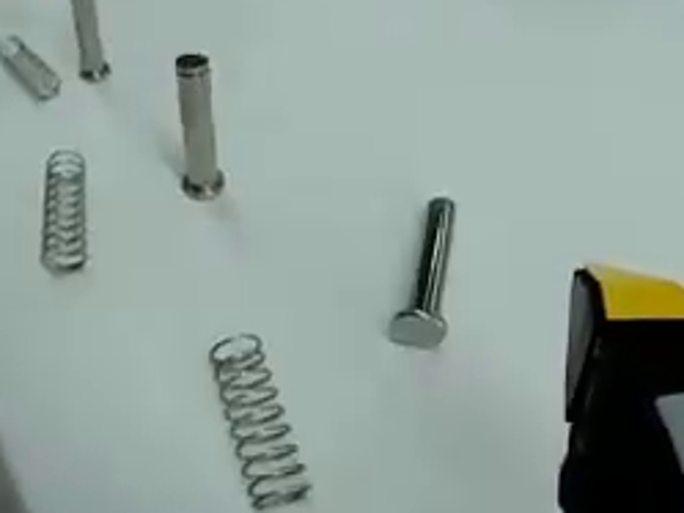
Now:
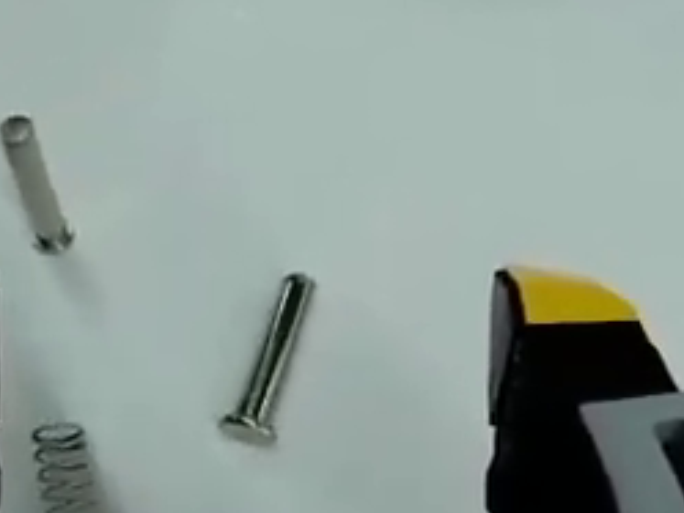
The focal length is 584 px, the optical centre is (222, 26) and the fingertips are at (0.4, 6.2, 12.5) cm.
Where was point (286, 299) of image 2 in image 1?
[437, 216]
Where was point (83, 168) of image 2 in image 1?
[227, 126]
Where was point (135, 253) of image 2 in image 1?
[279, 196]
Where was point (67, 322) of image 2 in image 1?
[227, 253]
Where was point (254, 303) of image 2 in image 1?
[404, 222]
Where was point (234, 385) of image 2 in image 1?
[403, 286]
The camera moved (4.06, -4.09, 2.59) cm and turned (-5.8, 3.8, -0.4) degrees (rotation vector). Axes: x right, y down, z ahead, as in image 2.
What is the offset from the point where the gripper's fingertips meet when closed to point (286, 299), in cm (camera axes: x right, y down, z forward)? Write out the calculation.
Match in image 1: (437, 216)
Lens distortion: large, but it has little effect on this depth
Without the rotation = (437, 216) rotated by (5.8, -3.8, 0.4) degrees = (388, 150)
Disparity in y = 150 - 299 = -149 px
Pixels from centre = 150 - 26 = 124 px
Depth = (focal length × move down - pixels from centre × move ahead) / disparity = (584 × (-4.09) - 124 × 2.59) / (-149) = (-2388.56 - 321.16) / (-149) = -2709.72 / (-149) = 18.2 cm
Right of the camera ≈ 2.2 cm
Down from the camera ≈ 9.3 cm
From the fingertips = (right, down, depth) - fingertips = (2.2, 9.3, 18.2) - (0.4, 6.2, 12.5) = (1.8, 3.1, 5.7) cm
Between the fingers? no
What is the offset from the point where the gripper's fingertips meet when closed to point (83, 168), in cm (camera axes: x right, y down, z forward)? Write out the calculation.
Match in image 1: (227, 126)
Lens distortion: small
Without the rotation = (227, 126) rotated by (5.8, -3.8, 0.4) degrees = (188, 66)
Disparity in x = 188 - 83 = 105 px
Pixels from centre = 188 - 222 = -34 px
Depth = (focal length × move right - pixels from centre × move ahead) / disparity = (584 × 4.06 - (-34) × 2.59) / 105 = (2371.04 - (-88.06)) / 105 = 2459.1 / 105 = 23.4 cm
Right of the camera ≈ -5.8 cm
Down from the camera ≈ 6.0 cm
From the fingertips = (right, down, depth) - fingertips = (-5.8, 6.0, 23.4) - (0.4, 6.2, 12.5) = (-6.2, -0.2, 10.9) cm
Between the fingers? no
